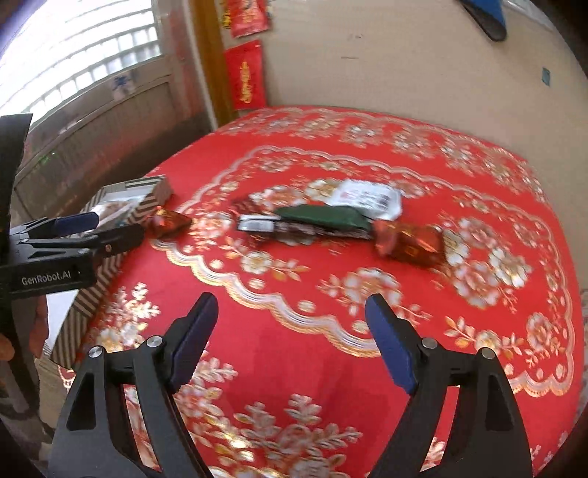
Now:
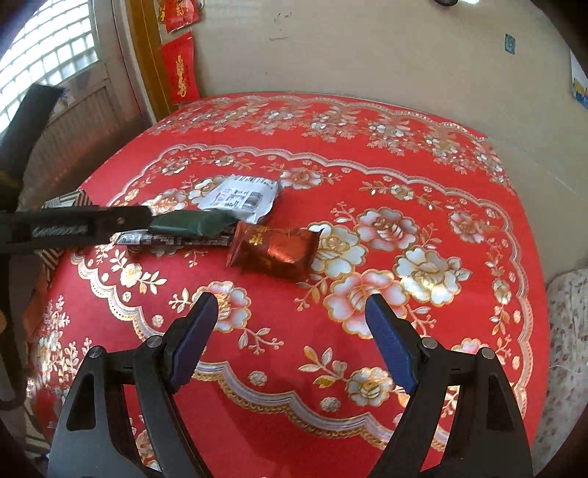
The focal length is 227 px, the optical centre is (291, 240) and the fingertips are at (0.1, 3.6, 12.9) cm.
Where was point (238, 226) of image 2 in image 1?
[379, 222]
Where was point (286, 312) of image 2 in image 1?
[428, 292]
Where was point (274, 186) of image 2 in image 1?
[396, 191]
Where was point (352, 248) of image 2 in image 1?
[460, 245]
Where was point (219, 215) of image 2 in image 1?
[353, 211]
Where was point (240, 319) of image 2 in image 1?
[393, 299]
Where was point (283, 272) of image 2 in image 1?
[422, 260]
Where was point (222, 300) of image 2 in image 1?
[374, 284]
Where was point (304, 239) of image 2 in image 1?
[437, 236]
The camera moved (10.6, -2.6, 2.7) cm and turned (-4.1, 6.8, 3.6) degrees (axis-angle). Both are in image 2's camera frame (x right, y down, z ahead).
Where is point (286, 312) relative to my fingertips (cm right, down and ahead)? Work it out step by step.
Match in image 1: (428, 292)
Lens distortion: too large to triangulate
Depth ≈ 15.8 cm
Right of the camera ≈ -0.4 cm
Down from the camera ≈ 5.2 cm
Offset = (right, down, depth) - fingertips = (-0.4, 5.2, 15.8) - (0.1, 3.6, 12.9) = (-0.5, 1.6, 2.9) cm
If I closed now, would that point be between the fingertips? no
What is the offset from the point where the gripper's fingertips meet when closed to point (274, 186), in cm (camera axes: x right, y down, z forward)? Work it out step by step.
Match in image 1: (396, 191)
Lens distortion: too large to triangulate
Depth ≈ 21.8 cm
Right of the camera ≈ -1.6 cm
Down from the camera ≈ -5.4 cm
Offset = (right, down, depth) - fingertips = (-1.6, -5.4, 21.8) - (0.1, 3.6, 12.9) = (-1.7, -9.0, 8.9) cm
If I closed now, would that point be between the fingertips? no
